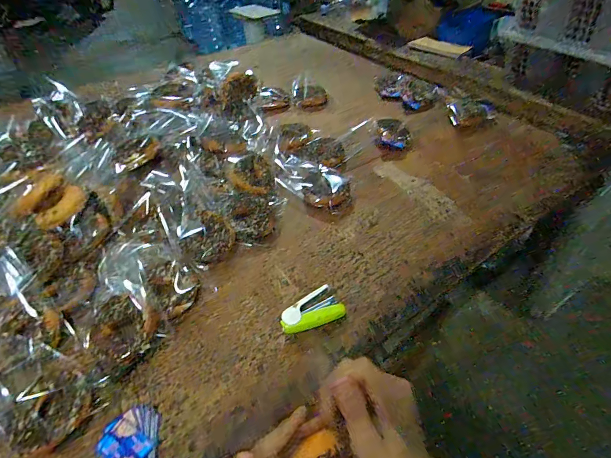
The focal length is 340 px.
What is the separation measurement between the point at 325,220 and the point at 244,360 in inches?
10.77

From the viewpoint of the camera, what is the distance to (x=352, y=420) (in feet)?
0.87

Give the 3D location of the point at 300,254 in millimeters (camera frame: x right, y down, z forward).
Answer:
(-7, 41, 558)

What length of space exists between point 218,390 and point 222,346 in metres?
0.06

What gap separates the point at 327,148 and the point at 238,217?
0.27 m

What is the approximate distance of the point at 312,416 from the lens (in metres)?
0.27

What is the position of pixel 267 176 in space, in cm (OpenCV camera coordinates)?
(-7.1, -9.9, 63.8)

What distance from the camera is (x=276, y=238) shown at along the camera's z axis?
0.58m

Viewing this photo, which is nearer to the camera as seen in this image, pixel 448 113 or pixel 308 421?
pixel 308 421

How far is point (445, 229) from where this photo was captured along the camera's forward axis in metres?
0.57

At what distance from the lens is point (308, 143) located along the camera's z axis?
0.76 metres

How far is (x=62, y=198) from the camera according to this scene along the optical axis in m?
0.56

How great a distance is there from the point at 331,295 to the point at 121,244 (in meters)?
0.36

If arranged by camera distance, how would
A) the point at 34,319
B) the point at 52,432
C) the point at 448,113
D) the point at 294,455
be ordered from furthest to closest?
the point at 448,113, the point at 34,319, the point at 52,432, the point at 294,455

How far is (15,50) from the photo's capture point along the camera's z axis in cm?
118.9

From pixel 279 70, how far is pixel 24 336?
3.145 ft

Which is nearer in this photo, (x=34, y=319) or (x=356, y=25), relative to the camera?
(x=34, y=319)

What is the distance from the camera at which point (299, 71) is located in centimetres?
108.2

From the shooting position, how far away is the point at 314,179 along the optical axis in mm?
657

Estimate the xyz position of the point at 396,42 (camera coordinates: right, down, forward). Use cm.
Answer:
(31.6, -64.9, 114.4)

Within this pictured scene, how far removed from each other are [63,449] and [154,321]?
15.5 cm

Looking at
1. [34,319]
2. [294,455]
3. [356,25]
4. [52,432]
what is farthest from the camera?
[356,25]

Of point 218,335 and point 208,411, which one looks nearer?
point 208,411
